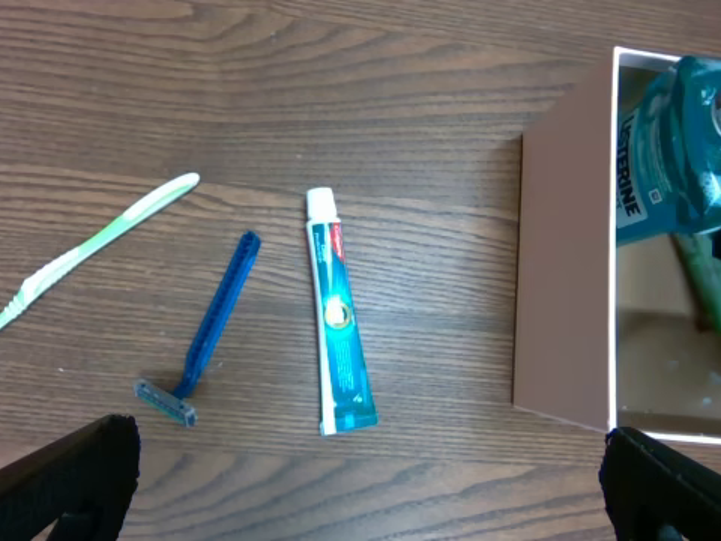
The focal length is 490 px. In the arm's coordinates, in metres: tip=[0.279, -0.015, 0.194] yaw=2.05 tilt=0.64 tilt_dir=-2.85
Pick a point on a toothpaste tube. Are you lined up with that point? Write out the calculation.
Toothpaste tube: at (344, 392)
Going straight down, the gripper lands at: (318, 385)
Gap right in the image ≈ 0.015 m
Gap up in the image ≈ -0.004 m
Image right, in the arm's axes = (cos(yaw), sin(yaw)) = (cos(2.05), sin(2.05)) = (-0.461, 0.887)
Image up, in the arm's axes = (-sin(yaw), cos(yaw)) = (-0.887, -0.461)
Move = gap right × image right + gap up × image up = 0.015 × (-0.461, 0.887) + (-0.004) × (-0.887, -0.461) = (-0.003, 0.015) m
New position = tip + move = (0.279, -0.015) + (-0.003, 0.015) = (0.276, 0.000) m
Distance to move = √((-0.003)² + 0.015²) = 0.015 m
Lined up (within 0.02 m)? 0.015 < 0.02, so yes
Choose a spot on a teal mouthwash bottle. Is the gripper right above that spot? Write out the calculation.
Teal mouthwash bottle: at (718, 114)
Going straight down, the gripper lands at: (318, 385)
Gap right in the image ≈ 0.147 m
Gap up in the image ≈ 0.112 m
Image right, in the arm's axes = (cos(yaw), sin(yaw)) = (cos(2.05), sin(2.05)) = (-0.461, 0.887)
Image up, in the arm's axes = (-sin(yaw), cos(yaw)) = (-0.887, -0.461)
Move = gap right × image right + gap up × image up = 0.147 × (-0.461, 0.887) + 0.112 × (-0.887, -0.461) = (-0.167, 0.079) m
New position = tip + move = (0.279, -0.015) + (-0.167, 0.079) = (0.112, 0.064) m
Distance to move = √((-0.167)² + 0.079²) = 0.185 m
Lined up (within 0.02 m)? 0.185 ≥ 0.02, so no
